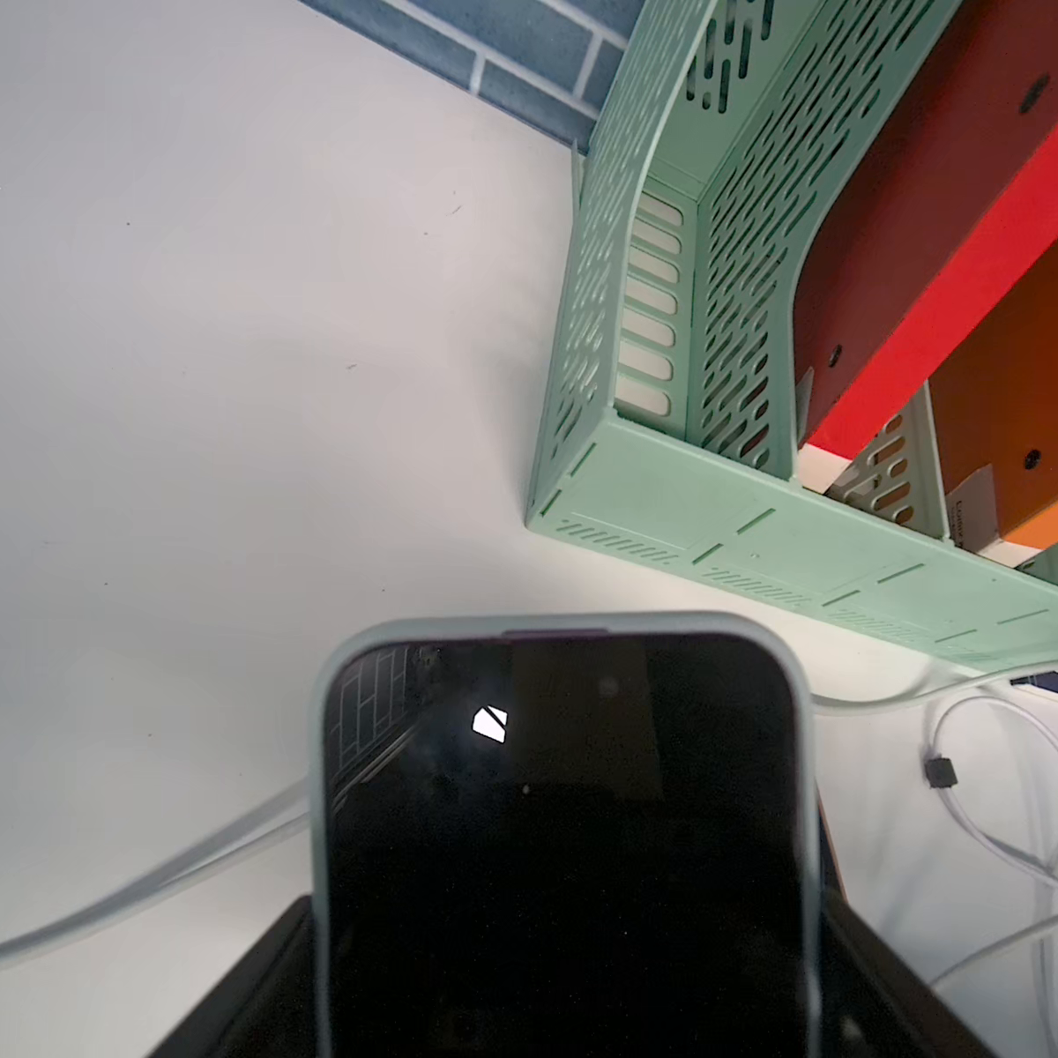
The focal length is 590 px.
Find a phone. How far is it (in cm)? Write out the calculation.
Location: (488, 751)
Opposite edges: (314, 837), (816, 834)
Span in the image = √((816 - 314)² + (837 - 834)²) = 502 px
True span ≈ 7.1 cm
Depth = focal length × true span / span in the image = 590 × 7.1 / 502 = 8.3 cm
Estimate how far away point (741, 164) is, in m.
0.343
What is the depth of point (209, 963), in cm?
18.9
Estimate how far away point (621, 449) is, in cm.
21.5
